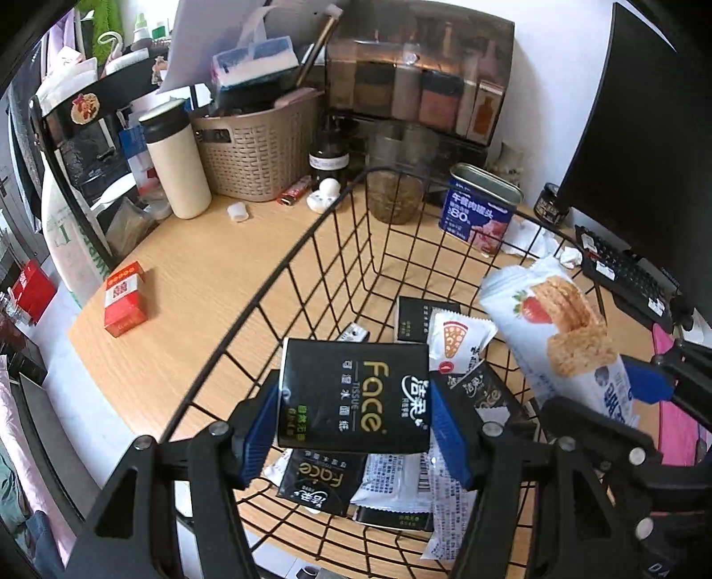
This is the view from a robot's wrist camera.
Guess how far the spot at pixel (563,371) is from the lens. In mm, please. Around 75 mm.
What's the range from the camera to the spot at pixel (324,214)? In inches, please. The depth is 6.6 in.
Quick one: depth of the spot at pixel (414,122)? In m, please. 0.300 m from the camera.
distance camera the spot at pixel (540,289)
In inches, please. About 3.5 in.
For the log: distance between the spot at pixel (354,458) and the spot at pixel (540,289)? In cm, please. I get 13.7 cm.
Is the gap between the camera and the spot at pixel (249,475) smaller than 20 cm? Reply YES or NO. YES
